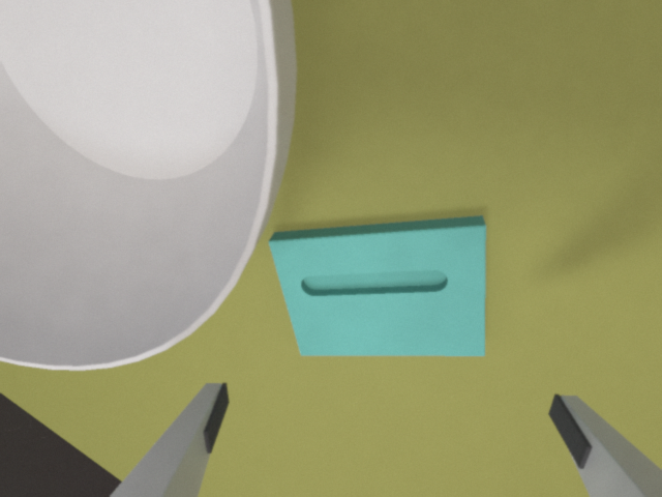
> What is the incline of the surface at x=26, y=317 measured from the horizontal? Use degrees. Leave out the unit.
80
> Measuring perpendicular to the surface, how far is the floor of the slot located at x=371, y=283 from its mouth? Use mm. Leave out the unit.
5
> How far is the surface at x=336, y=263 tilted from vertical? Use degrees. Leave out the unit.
90
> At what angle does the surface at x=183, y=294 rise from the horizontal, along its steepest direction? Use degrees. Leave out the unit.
77
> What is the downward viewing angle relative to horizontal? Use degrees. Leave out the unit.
58
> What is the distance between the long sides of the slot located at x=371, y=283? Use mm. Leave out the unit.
11
